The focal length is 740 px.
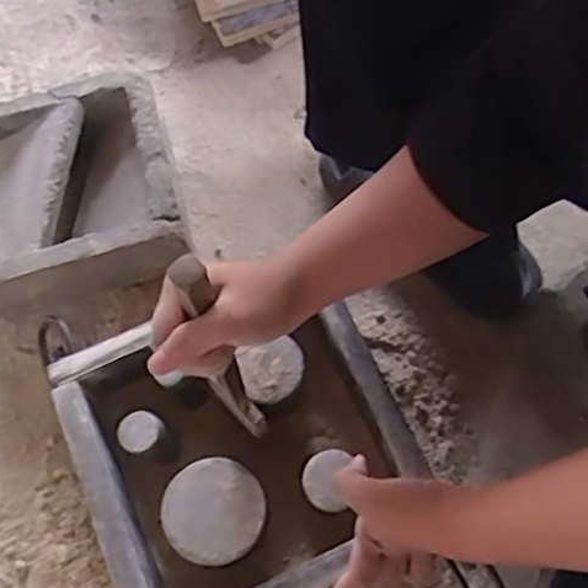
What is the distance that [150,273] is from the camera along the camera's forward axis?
72.2 cm

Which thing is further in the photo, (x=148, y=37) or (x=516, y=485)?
(x=148, y=37)

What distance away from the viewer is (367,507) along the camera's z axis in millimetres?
486

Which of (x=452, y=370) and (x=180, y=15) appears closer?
(x=452, y=370)

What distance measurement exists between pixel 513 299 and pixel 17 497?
0.490 metres

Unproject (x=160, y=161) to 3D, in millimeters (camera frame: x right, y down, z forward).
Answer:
(-126, -125, 699)

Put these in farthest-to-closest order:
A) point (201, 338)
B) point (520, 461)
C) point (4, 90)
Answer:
point (4, 90) > point (520, 461) > point (201, 338)

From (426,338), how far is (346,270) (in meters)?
0.294

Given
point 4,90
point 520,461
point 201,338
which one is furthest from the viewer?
point 4,90

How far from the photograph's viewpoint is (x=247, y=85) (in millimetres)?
834

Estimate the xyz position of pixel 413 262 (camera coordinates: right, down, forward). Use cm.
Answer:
(7.4, -1.9, 45.7)

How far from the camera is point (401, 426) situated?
0.571 m

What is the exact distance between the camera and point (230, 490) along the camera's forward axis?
1.834 feet

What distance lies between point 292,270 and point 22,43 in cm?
58.6

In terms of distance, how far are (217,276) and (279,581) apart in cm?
23.9

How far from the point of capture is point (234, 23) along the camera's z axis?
0.800 m

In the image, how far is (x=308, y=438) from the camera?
635 mm

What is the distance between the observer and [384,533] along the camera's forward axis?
480 mm

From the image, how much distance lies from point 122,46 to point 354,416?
0.516 meters

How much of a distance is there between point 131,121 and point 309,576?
1.489 ft

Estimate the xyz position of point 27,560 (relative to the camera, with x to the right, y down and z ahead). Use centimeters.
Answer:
(-22.8, 22.8, 65.3)

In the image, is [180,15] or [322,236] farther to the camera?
[180,15]

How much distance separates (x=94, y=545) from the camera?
0.641 metres
